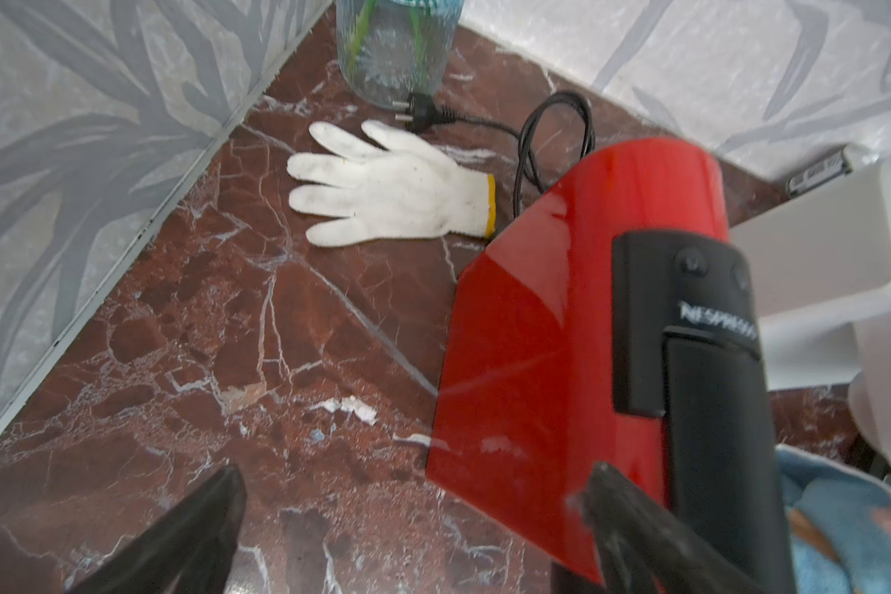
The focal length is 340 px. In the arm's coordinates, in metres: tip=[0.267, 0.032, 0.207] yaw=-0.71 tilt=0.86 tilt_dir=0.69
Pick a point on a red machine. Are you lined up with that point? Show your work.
Red machine: pixel (562, 329)
Going straight down, the gripper lands at: (366, 449)
Gap right in the picture ≈ 0.081 m
Gap up in the picture ≈ 0.056 m
Picture right, in the arm's axes = (cos(yaw), sin(yaw)) = (cos(-0.71), sin(-0.71)) = (0.758, -0.652)
Picture up, in the arm's axes = (-sin(yaw), cos(yaw)) = (0.652, 0.758)
Move = gap right · picture right + gap up · picture up = 0.081 · (0.758, -0.652) + 0.056 · (0.652, 0.758) = (0.098, -0.010) m
New position = tip + move = (0.267, 0.032) + (0.098, -0.010) = (0.365, 0.022) m
Distance to move = √(0.098² + (-0.010)²) = 0.099 m
Lined up (within 0.02 m)? 0.099 ≥ 0.02, so no
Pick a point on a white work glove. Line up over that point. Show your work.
White work glove: pixel (393, 186)
Going straight down, the gripper lands at: (366, 449)
Gap right in the picture ≈ 0.016 m
Gap up in the picture ≈ 0.230 m
Picture right, in the arm's axes = (cos(yaw), sin(yaw)) = (cos(-0.71), sin(-0.71)) = (0.758, -0.652)
Picture up, in the arm's axes = (-sin(yaw), cos(yaw)) = (0.652, 0.758)
Move = gap right · picture right + gap up · picture up = 0.016 · (0.758, -0.652) + 0.230 · (0.652, 0.758) = (0.162, 0.164) m
New position = tip + move = (0.267, 0.032) + (0.162, 0.164) = (0.429, 0.196) m
Distance to move = √(0.162² + 0.164²) = 0.231 m
Lined up before moving (within 0.02 m)? 0.231 ≥ 0.02, so no
